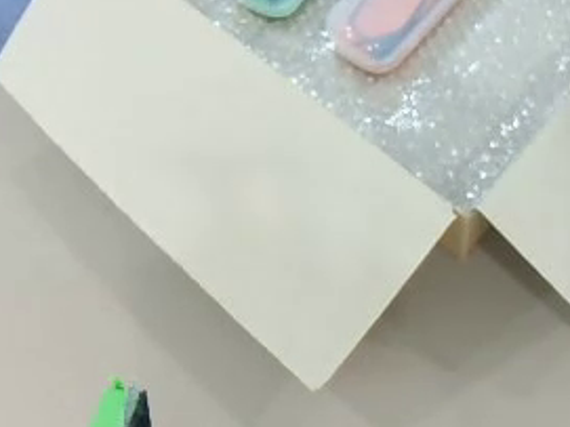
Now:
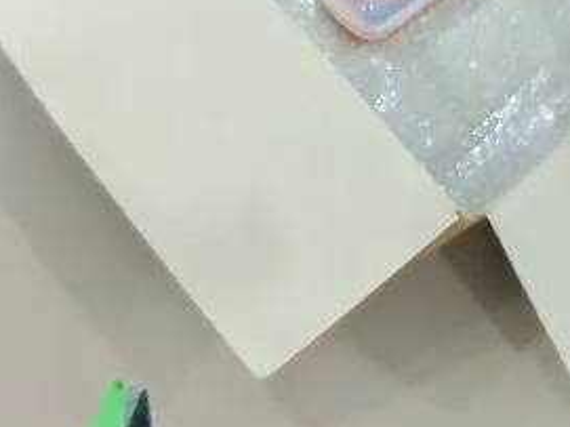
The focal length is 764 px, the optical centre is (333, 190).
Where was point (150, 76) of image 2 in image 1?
[180, 151]
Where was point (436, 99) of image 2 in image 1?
[455, 112]
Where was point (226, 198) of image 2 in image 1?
[258, 241]
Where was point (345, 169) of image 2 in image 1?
[351, 195]
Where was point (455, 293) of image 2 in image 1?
[503, 287]
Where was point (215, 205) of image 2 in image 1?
[250, 248]
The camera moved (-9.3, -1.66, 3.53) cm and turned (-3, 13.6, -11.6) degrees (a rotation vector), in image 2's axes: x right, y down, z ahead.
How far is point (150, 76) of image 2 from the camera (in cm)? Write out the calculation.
Match in image 1: (180, 151)
Lens distortion: small
With the camera's turn undone = (180, 151) rotated by (3, -13.6, 11.6) degrees = (-6, 54)
Disparity in x = -6 - 150 = -156 px
Pixels from centre = -6 - 333 = -339 px
Depth = (focal length * move right - pixels from centre * move ahead) / disparity = (764 * (-9.3) - (-339) * 3.53) / (-156) = (-7105.2 - (-1196.67)) / (-156) = -5908.53 / (-156) = 37.9 cm
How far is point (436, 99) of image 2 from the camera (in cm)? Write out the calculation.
Match in image 1: (455, 112)
Lens distortion: small
With the camera's turn undone = (455, 112) rotated by (3, -13.6, 11.6) degrees = (291, 80)
Disparity in x = 291 - 436 = -145 px
Pixels from centre = 291 - 333 = -42 px
Depth = (focal length * move right - pixels from centre * move ahead) / disparity = (764 * (-9.3) - (-42) * 3.53) / (-145) = (-7105.2 - (-148.26)) / (-145) = -6956.94 / (-145) = 48.0 cm
